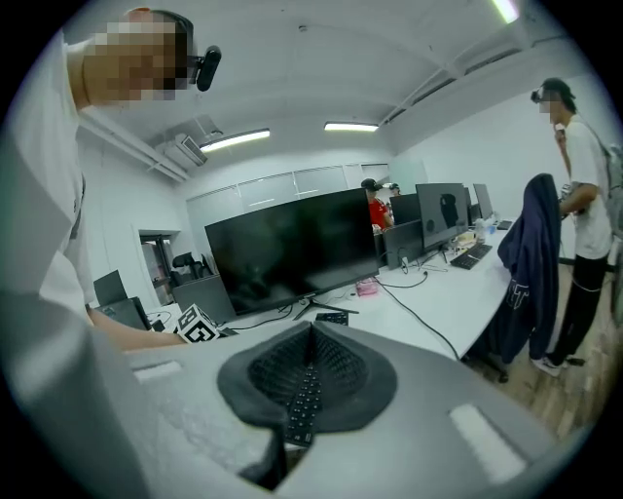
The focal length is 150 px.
Operator: When you look at this picture and think about how far things are from the camera, which would you say is nearer, the spot at pixel (360,249) or the spot at pixel (438,164)?
Robot: the spot at pixel (360,249)
Operator: Need depth of the spot at pixel (341,165) from the camera. (in m)
Robot: 3.33m
Operator: Relative to the camera, is the spot at pixel (402,200) farther off than the spot at pixel (239,195)? (yes/no)
Robot: no
Operator: What's the camera depth reading for the spot at pixel (439,324) (m)?
Robot: 0.33m
